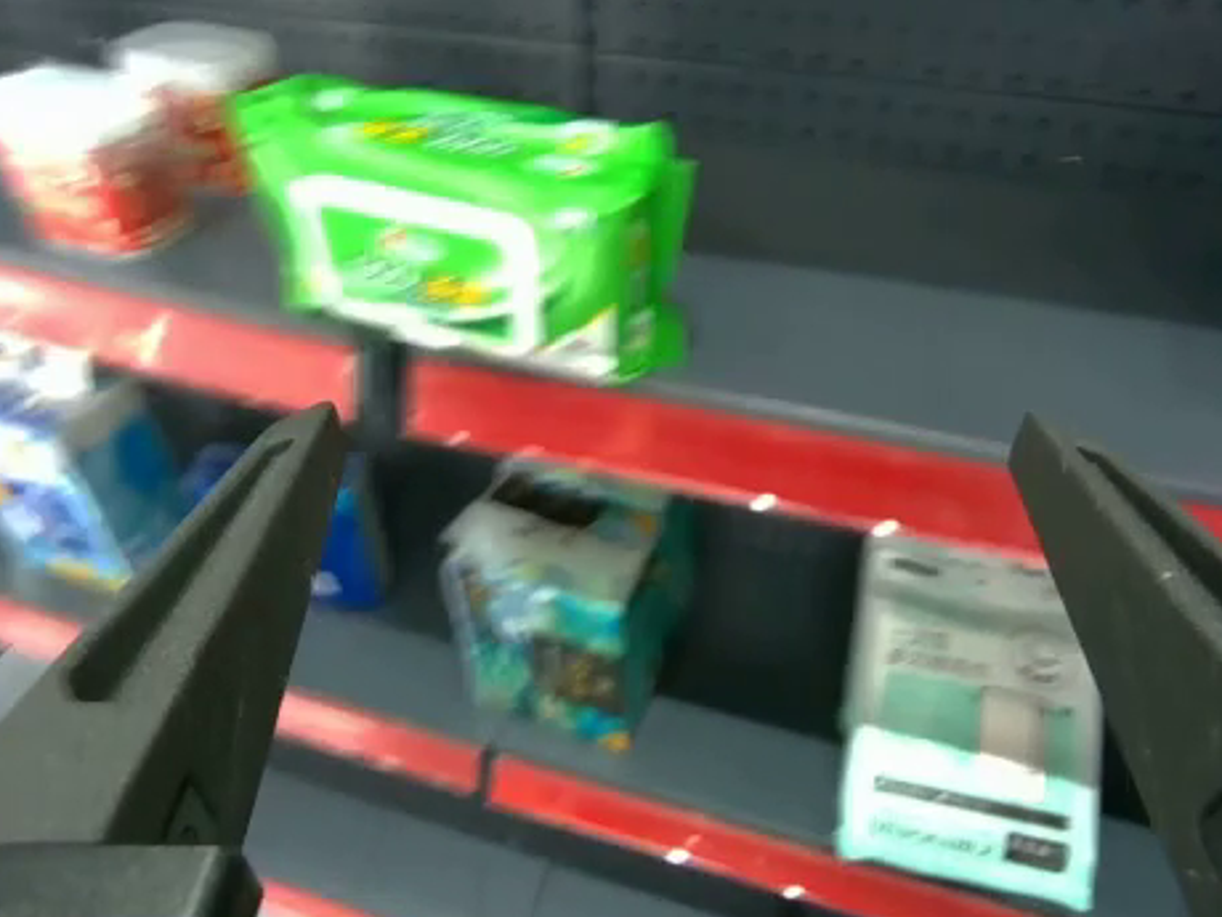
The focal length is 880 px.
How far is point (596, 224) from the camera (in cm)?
34.9
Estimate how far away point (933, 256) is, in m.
0.505
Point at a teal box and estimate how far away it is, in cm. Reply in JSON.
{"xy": [67, 458], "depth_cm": 72.1}
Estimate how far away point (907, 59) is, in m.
0.555
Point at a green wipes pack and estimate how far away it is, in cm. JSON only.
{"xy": [479, 213], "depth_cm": 35.8}
